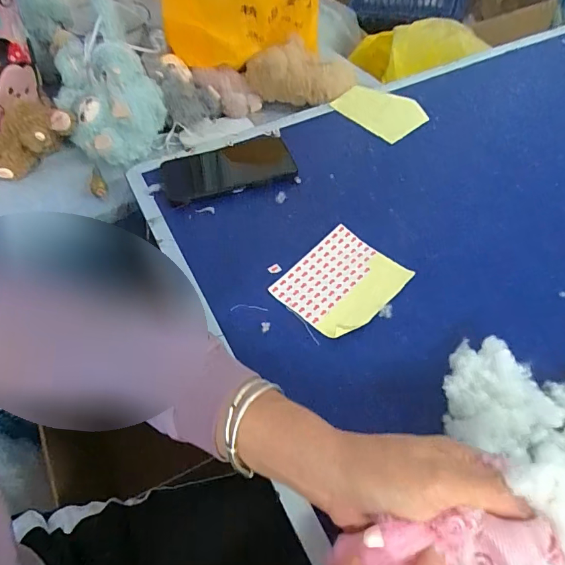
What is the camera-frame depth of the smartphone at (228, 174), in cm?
55.7
